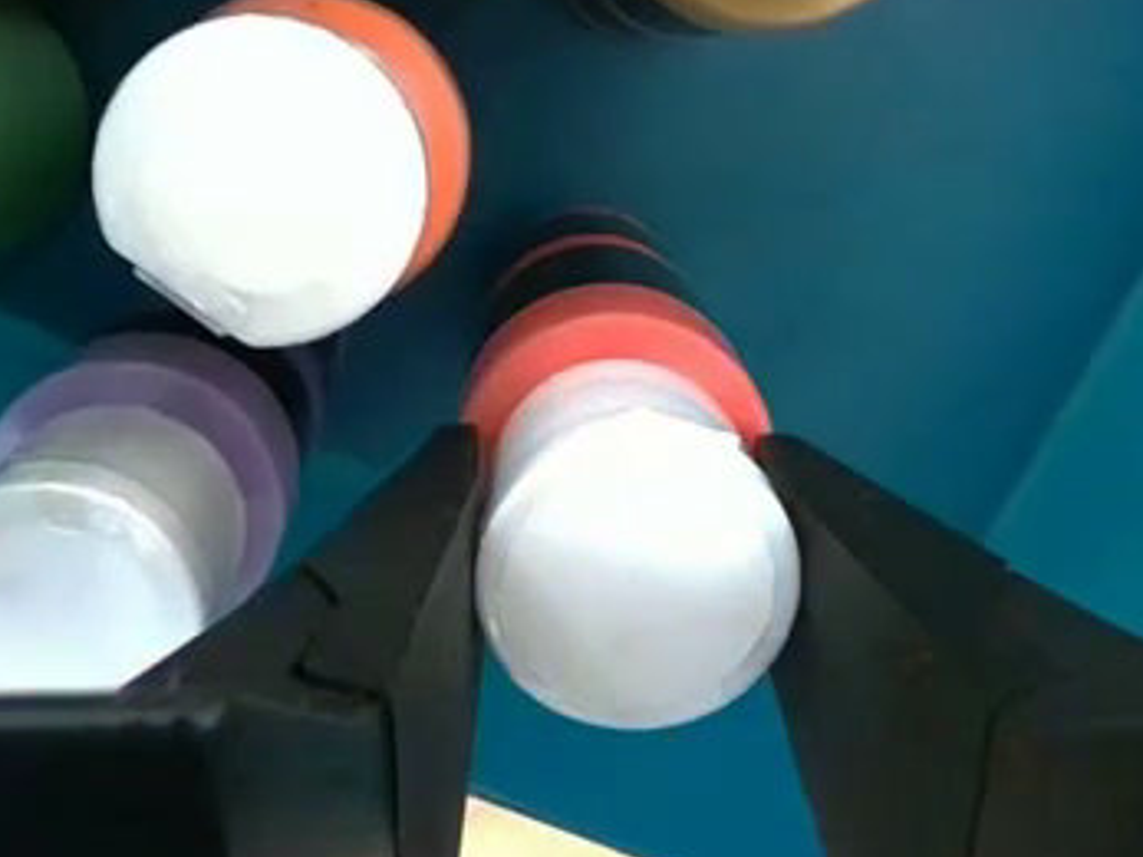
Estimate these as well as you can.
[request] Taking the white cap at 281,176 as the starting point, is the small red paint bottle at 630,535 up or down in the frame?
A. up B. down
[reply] B. down
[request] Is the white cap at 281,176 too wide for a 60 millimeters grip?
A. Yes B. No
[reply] B. No
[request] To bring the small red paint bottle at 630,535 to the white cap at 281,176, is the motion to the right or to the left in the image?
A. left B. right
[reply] A. left
